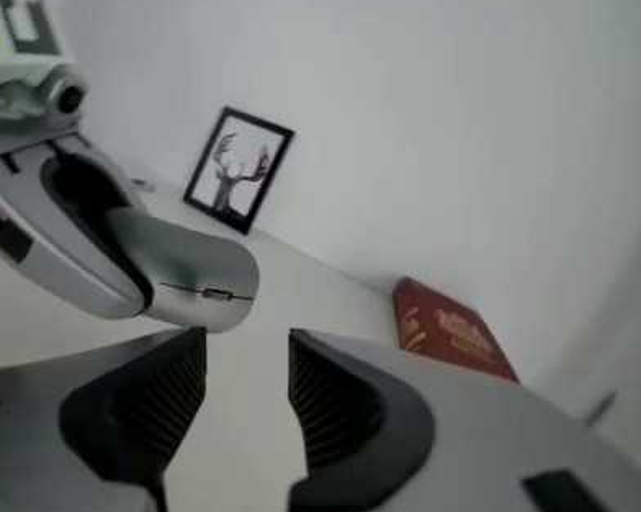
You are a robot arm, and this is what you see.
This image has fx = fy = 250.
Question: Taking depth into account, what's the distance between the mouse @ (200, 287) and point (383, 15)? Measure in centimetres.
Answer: Approximately 49.2 cm.

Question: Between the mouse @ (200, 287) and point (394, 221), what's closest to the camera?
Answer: The mouse @ (200, 287).

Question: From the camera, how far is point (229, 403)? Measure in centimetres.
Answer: Approximately 18.4 cm.

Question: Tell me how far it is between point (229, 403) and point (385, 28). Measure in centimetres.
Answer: Approximately 54.8 cm.

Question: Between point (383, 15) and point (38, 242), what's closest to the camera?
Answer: Point (38, 242).

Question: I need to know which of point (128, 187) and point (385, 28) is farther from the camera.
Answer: Point (385, 28).

